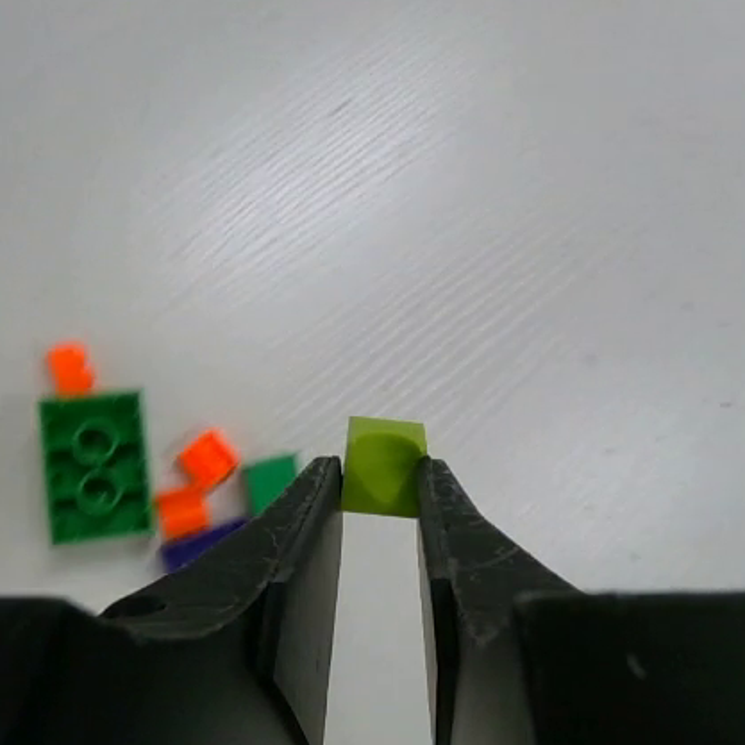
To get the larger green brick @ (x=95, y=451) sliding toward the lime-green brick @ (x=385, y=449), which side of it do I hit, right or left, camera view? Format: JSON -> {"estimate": "left"}
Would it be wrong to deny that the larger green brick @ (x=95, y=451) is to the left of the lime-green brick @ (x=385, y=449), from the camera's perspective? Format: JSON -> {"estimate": "yes"}
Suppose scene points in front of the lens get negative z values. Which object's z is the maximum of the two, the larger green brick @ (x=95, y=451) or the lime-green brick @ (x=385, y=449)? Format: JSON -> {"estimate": "the lime-green brick"}
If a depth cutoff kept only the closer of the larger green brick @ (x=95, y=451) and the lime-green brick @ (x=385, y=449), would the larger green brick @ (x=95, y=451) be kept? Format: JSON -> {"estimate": "no"}
